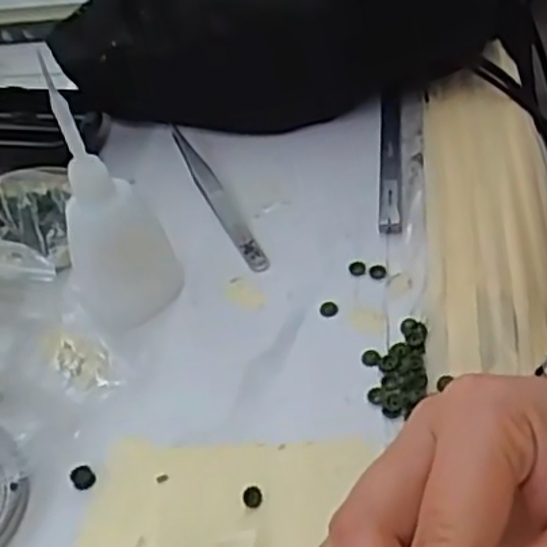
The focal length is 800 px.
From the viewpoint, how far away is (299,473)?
317 millimetres

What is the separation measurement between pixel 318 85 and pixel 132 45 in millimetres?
102

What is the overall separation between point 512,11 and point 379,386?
28.3 centimetres

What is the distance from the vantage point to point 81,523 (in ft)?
1.040

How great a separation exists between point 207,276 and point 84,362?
0.071 metres

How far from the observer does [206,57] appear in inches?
16.94

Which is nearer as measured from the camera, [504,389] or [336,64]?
[504,389]

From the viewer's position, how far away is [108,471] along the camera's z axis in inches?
12.99

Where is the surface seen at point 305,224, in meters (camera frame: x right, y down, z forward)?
(0.018, -0.025, 0.418)

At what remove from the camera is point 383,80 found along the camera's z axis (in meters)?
0.481

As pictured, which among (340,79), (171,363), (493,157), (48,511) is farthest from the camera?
(340,79)

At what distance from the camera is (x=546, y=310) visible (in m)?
0.351

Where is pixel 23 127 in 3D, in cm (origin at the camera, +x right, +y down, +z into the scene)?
(-14.3, -8.3, 50.1)

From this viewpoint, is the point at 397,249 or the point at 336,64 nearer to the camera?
the point at 397,249

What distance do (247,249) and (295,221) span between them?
0.031 m

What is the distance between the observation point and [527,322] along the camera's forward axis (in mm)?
346

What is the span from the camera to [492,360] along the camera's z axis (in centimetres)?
33.7

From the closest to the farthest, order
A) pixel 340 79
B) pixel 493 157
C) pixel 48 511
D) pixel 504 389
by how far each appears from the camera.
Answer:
pixel 504 389, pixel 48 511, pixel 493 157, pixel 340 79

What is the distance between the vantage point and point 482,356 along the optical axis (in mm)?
338

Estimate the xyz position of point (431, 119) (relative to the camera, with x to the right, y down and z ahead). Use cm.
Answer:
(9.0, -8.7, 45.4)

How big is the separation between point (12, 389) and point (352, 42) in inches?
9.90

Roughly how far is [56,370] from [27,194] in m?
0.113

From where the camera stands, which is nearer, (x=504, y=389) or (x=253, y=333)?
(x=504, y=389)
